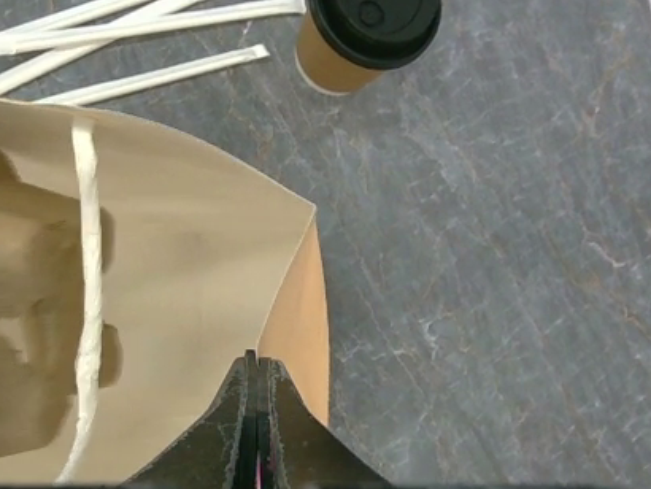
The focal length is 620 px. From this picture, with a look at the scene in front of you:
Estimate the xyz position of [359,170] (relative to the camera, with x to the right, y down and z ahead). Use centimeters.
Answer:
(2.6, -5.7, 49.6)

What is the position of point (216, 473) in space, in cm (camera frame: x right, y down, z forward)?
(-1.4, 3.0, 7.8)

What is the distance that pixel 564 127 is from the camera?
22.26 inches

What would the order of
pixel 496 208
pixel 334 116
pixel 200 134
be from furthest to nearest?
1. pixel 496 208
2. pixel 334 116
3. pixel 200 134

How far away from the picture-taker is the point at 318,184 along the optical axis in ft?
1.586

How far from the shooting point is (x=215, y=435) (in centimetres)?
9.3

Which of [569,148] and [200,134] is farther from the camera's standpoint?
[569,148]

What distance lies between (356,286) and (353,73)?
6.14 inches

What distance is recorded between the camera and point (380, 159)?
503 millimetres

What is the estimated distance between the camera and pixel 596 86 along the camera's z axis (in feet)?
1.911

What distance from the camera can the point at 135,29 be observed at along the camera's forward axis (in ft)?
1.467

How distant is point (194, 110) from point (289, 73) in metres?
0.081

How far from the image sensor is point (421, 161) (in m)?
0.515

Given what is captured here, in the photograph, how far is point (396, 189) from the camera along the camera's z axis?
1.654 ft

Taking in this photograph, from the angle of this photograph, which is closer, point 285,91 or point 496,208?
point 285,91

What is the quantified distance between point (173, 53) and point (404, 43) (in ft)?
0.560

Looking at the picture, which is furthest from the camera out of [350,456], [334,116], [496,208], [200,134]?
[496,208]

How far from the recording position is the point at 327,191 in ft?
1.591

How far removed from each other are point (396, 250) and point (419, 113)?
11.5 centimetres

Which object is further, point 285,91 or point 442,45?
point 442,45

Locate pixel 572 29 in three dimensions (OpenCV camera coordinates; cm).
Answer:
(21.7, -18.9, 58.2)

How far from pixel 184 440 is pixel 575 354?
1.670 feet

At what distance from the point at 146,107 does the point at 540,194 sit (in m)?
0.332
